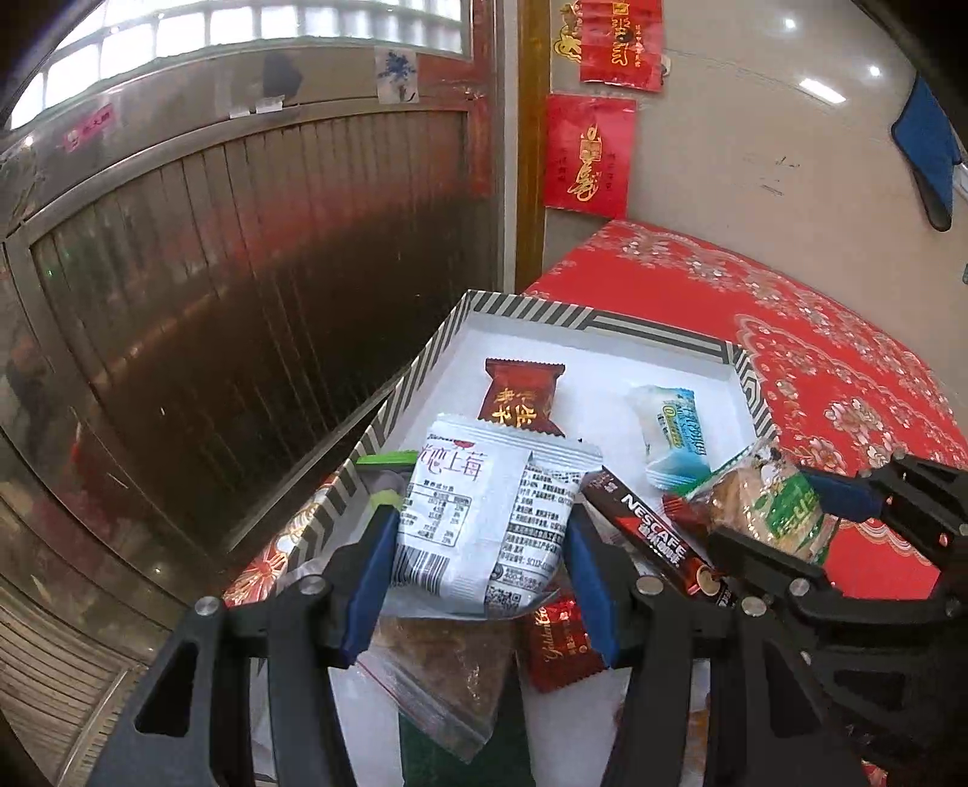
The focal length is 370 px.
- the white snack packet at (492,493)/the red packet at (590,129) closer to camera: white snack packet
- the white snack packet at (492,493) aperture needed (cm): 5.1
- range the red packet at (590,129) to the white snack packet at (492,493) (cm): 74.4
